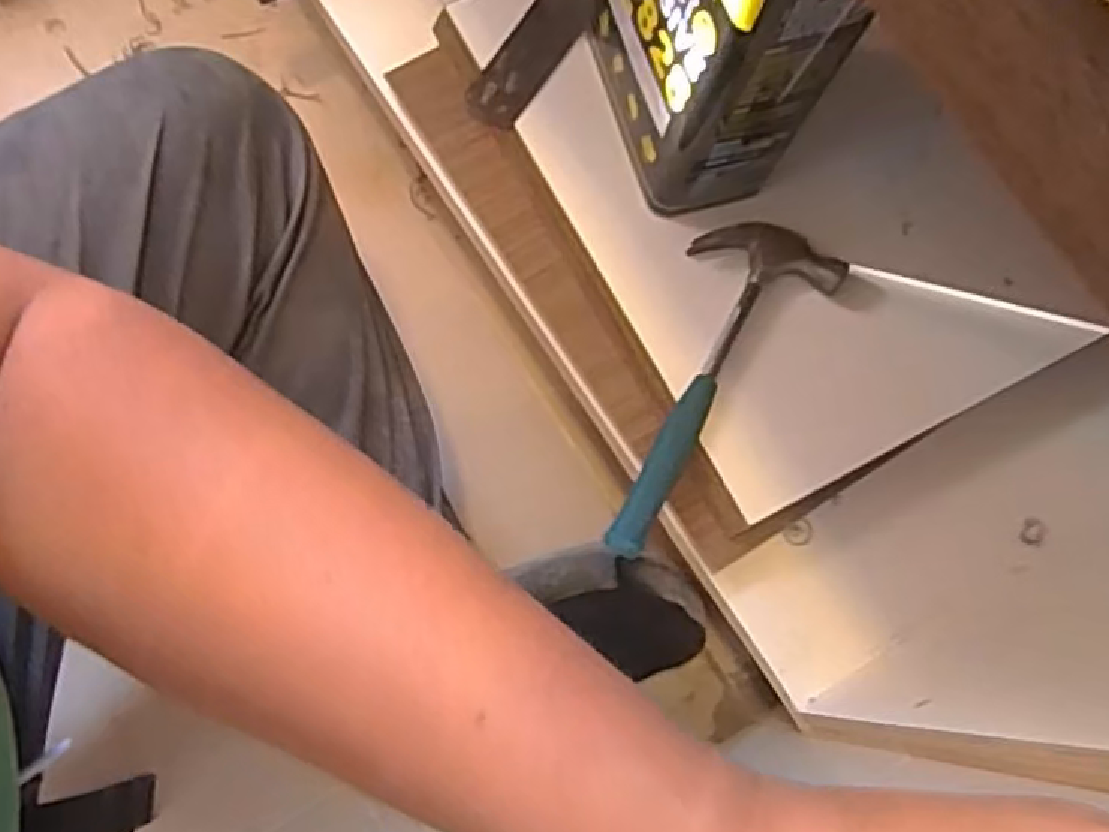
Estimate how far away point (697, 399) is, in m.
0.587
